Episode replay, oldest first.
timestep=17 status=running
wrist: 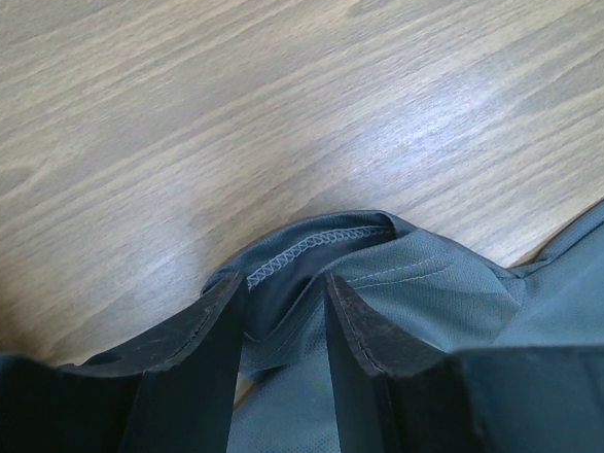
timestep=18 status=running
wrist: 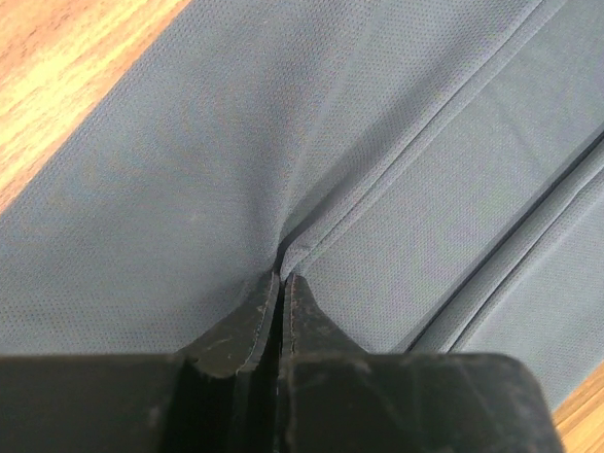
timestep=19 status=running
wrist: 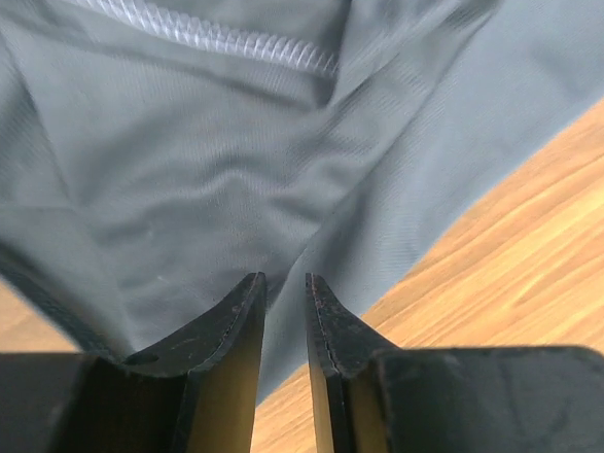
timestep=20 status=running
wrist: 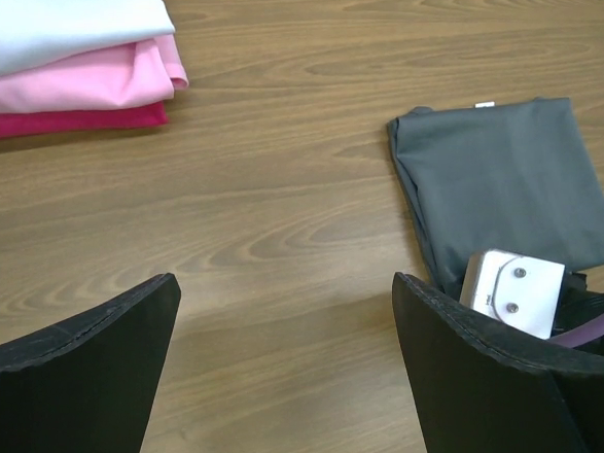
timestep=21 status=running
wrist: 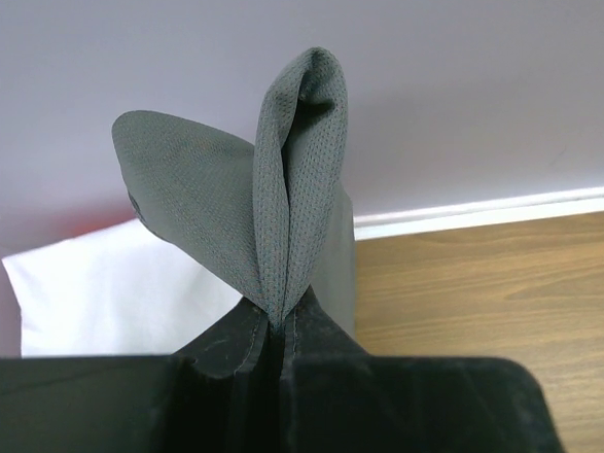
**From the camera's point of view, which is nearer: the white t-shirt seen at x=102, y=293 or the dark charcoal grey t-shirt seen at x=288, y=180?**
the dark charcoal grey t-shirt

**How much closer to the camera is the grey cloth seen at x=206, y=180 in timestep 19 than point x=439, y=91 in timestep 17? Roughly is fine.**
3cm

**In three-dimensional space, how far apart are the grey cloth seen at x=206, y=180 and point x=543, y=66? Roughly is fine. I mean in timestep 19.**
about 14cm

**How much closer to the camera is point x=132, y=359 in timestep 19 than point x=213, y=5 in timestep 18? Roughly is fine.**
5cm

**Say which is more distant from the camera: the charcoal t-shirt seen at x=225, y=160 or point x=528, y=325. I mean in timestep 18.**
point x=528, y=325

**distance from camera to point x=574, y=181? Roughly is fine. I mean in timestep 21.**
about 36cm

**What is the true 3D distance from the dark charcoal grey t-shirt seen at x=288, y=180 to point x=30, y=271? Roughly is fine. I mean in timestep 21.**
about 31cm

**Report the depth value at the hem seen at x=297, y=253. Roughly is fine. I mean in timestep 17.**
about 17cm

